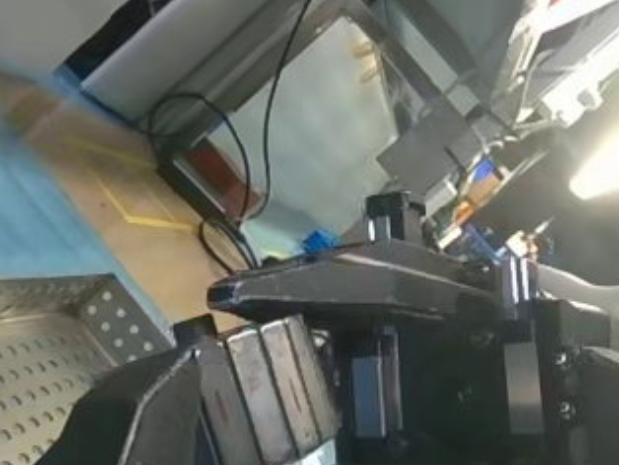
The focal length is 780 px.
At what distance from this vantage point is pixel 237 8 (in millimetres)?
1059

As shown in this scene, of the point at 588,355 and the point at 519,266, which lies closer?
the point at 588,355

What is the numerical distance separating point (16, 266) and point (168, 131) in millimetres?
672

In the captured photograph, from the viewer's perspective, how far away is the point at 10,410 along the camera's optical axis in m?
0.369

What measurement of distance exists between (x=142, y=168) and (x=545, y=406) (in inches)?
35.84

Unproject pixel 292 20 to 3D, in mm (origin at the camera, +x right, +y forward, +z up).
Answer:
(-25, 1136, 301)

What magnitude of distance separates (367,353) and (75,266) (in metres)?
0.458

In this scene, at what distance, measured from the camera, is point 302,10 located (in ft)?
3.663

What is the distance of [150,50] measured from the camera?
3.324 feet

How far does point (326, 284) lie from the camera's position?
0.448ft

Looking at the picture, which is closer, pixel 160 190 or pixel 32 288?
pixel 32 288

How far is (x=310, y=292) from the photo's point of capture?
135mm

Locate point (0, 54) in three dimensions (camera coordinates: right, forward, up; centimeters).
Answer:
(-32.2, 82.0, 18.6)

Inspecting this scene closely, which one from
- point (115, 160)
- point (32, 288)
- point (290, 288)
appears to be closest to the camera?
point (290, 288)

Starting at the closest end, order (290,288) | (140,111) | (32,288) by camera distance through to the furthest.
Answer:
(290,288), (32,288), (140,111)

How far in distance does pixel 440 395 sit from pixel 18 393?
297mm

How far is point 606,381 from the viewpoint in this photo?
10.0 centimetres

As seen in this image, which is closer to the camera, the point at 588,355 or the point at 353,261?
the point at 588,355

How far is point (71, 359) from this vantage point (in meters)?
0.461

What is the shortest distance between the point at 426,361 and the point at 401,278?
0.065 ft

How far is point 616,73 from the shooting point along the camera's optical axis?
118.7cm

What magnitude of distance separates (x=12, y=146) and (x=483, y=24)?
48.2 cm

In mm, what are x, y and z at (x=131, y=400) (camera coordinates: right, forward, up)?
(-18, 78, -17)
